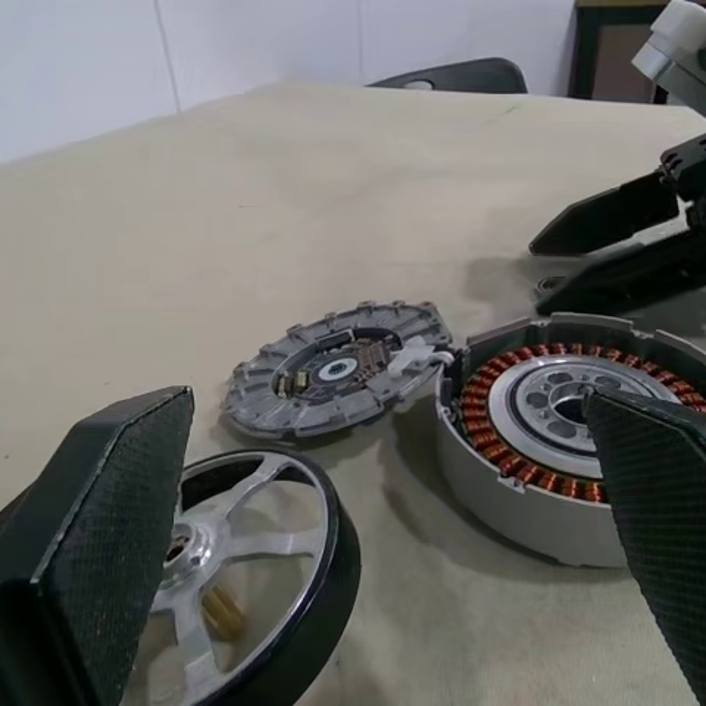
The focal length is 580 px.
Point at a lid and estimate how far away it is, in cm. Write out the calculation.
Position in the image: (330, 375)
Endpoints: (224, 411), (448, 331)
Size in the image = sqrt((448 - 224)**2 + (411 - 331)**2) = 238 px
Real size ~ 8.8 cm
Distance = focal length * real size / size in the image = 580 * 8.8 / 238 = 21.4 cm
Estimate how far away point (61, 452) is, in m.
0.071
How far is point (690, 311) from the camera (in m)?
0.252
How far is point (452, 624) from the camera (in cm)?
14.9
